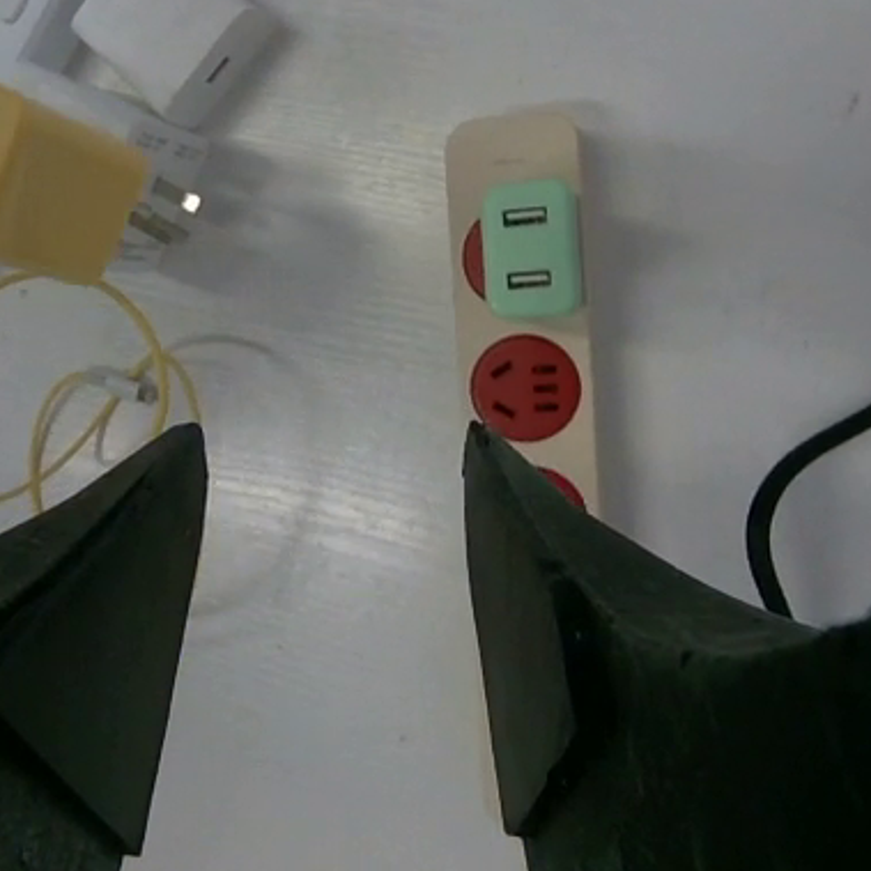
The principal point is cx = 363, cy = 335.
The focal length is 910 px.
In m, what is the displacement from the camera's optical center to the small white charger? Use the axes x right, y down, z forward.
=> (-0.071, -0.115, 0.337)
